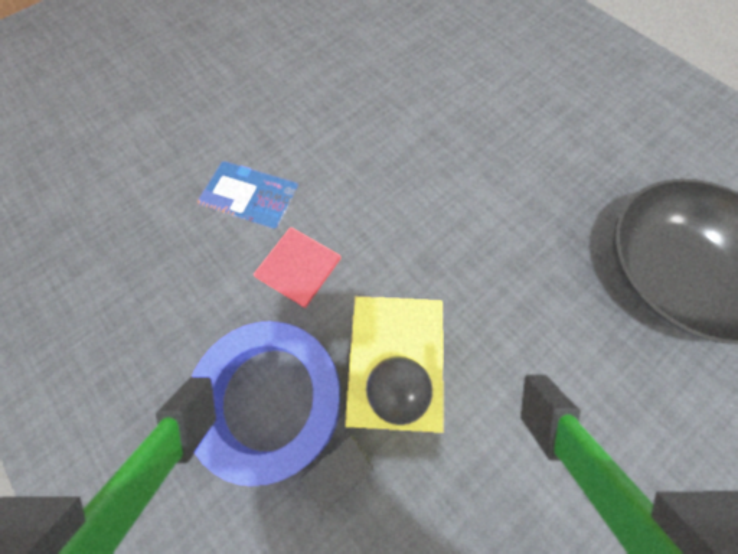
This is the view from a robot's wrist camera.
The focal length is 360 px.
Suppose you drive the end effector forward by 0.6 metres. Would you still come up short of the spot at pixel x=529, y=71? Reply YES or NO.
NO
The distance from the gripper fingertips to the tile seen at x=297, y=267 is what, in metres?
approx. 0.224 metres
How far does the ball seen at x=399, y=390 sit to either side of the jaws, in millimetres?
right 17 millimetres
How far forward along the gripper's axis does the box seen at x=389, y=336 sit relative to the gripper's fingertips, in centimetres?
approx. 13.1 centimetres
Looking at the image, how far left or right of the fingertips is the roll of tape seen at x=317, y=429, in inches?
left 1.4 inches
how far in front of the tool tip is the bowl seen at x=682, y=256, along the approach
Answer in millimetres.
approx. 215 millimetres
